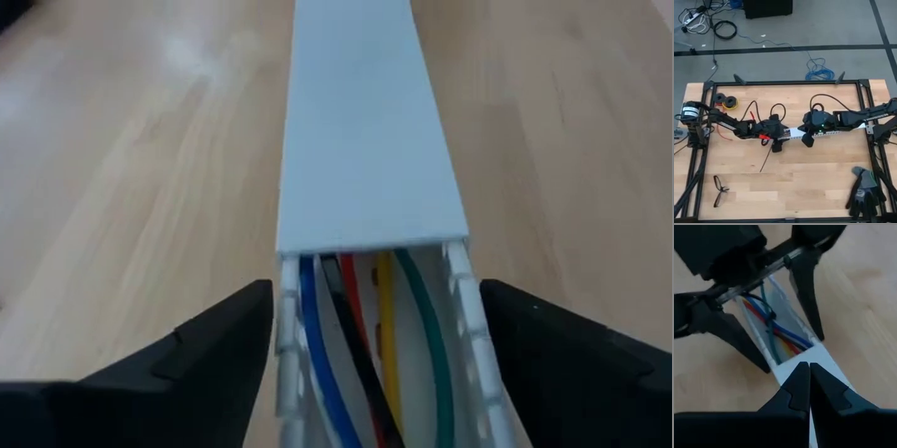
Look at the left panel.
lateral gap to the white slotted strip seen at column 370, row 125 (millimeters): left: 2
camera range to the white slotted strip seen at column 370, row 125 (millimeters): 127
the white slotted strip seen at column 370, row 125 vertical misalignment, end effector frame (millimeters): up: 42
